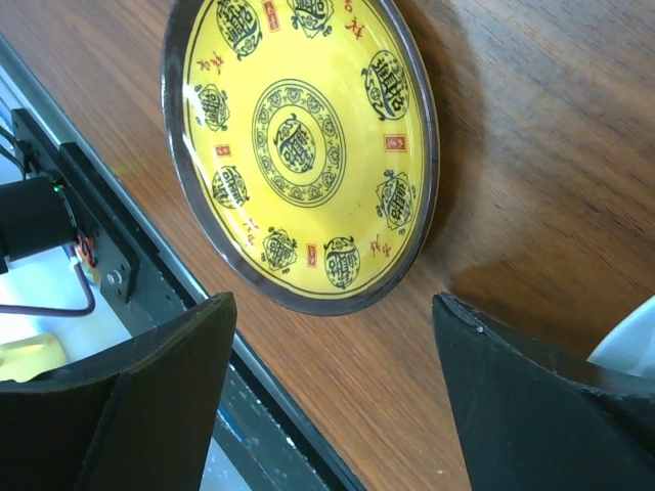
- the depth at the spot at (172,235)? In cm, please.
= 28.7
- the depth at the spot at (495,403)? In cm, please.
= 9.0
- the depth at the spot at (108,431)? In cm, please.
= 6.7
